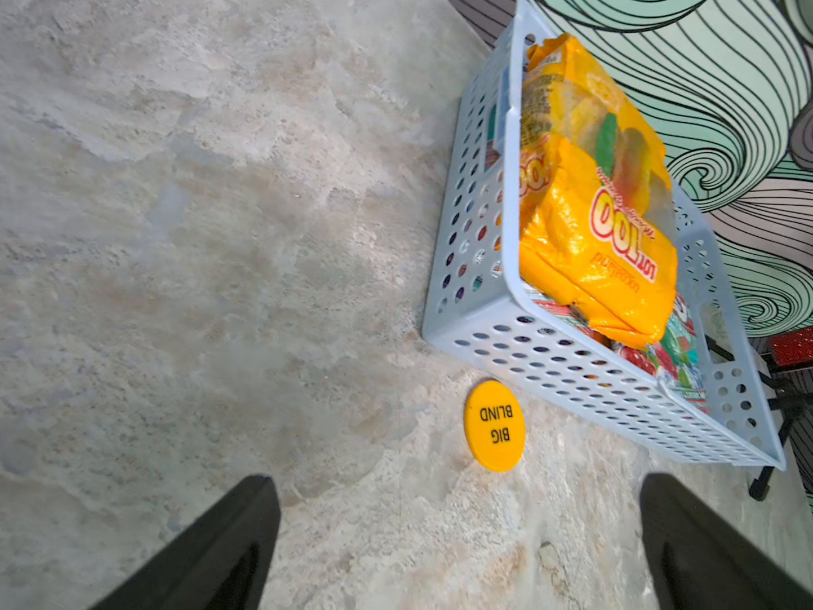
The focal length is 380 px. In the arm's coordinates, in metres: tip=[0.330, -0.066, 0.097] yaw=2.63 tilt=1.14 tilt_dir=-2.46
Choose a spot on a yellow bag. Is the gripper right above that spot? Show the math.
Yellow bag: pixel (597, 211)
Spot straight below the gripper: (315, 503)
Gap right in the image: about 0.098 m
Gap up in the image: about 0.133 m
Image right, in the arm's axes = (cos(yaw), sin(yaw)) = (cos(2.63), sin(2.63)) = (-0.872, 0.490)
Image up, in the arm's axes = (-sin(yaw), cos(yaw)) = (-0.490, -0.872)
Move = gap right * image right + gap up * image up = 0.098 * (-0.872, 0.490) + 0.133 * (-0.490, -0.872) = (-0.151, -0.068) m
Goal = tip + move = (0.330, -0.066) + (-0.151, -0.068) = (0.179, -0.134) m
Distance to move = sqrt((-0.151)^2 + (-0.068)^2) = 0.166 m
Lined up (within 0.02 m)? 0.166 >= 0.02, so no
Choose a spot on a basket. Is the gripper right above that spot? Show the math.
Basket: pixel (484, 322)
Spot straight below the gripper: (315, 503)
Gap right in the image: about 0.049 m
Gap up in the image: about 0.071 m
Image right, in the arm's axes = (cos(yaw), sin(yaw)) = (cos(2.63), sin(2.63)) = (-0.872, 0.490)
Image up, in the arm's axes = (-sin(yaw), cos(yaw)) = (-0.490, -0.872)
Move = gap right * image right + gap up * image up = 0.049 * (-0.872, 0.490) + 0.071 * (-0.490, -0.872) = (-0.078, -0.038) m
Goal = tip + move = (0.330, -0.066) + (-0.078, -0.038) = (0.252, -0.104) m
Distance to move = sqrt((-0.078)^2 + (-0.038)^2) = 0.087 m
Lined up (within 0.02 m)? 0.087 >= 0.02, so no
